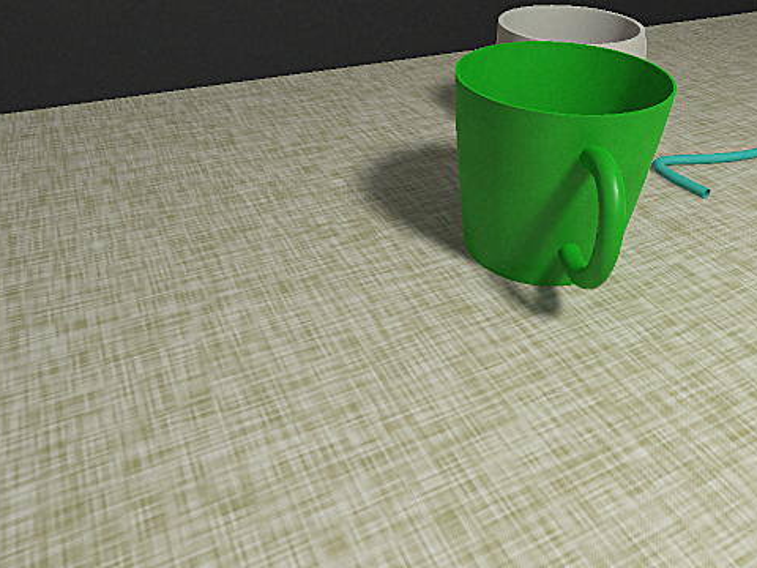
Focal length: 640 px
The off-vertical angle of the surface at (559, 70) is 4°.
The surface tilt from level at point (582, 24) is 90°.
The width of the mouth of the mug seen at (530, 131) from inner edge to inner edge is 9.5 centimetres.
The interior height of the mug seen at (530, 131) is 8.5 centimetres.
